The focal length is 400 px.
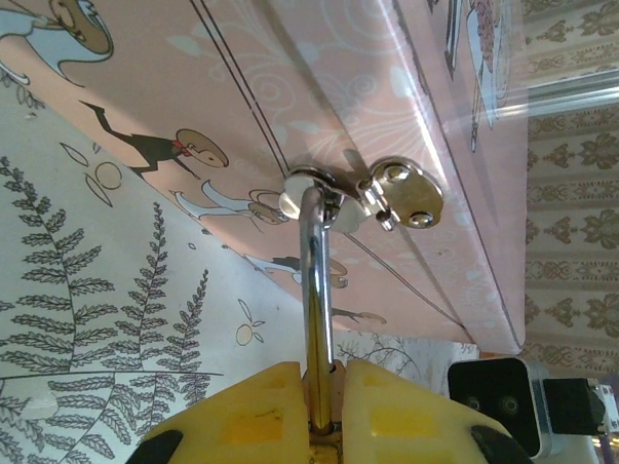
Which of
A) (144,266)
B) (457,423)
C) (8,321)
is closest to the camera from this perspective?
(457,423)

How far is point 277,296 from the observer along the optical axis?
0.17 meters

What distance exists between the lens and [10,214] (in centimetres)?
8.9

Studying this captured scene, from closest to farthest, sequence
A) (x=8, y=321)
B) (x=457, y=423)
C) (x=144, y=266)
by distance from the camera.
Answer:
(x=457, y=423) → (x=8, y=321) → (x=144, y=266)

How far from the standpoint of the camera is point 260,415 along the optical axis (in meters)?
0.07

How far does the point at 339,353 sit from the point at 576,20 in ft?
2.19

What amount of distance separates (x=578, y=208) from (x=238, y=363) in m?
0.73

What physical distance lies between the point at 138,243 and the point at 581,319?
0.72 meters

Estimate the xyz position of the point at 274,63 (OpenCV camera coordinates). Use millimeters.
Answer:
(-5, -26, 63)

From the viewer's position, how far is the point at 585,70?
2.247 feet

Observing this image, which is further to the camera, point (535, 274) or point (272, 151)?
point (535, 274)

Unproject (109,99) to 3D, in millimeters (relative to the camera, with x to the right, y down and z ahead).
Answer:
(-42, -28, 85)

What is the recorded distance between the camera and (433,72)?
0.07m

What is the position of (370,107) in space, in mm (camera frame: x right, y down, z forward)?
(10, -20, 64)

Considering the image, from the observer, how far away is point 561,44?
0.64m

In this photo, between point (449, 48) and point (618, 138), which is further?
point (618, 138)

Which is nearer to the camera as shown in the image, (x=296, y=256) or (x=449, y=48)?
(x=449, y=48)

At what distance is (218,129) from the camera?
0.270 ft

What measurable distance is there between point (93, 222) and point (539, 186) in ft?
2.57

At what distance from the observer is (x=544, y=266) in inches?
26.64

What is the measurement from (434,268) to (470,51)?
0.179ft

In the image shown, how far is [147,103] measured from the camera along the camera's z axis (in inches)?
3.23

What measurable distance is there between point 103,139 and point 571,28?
2.424ft
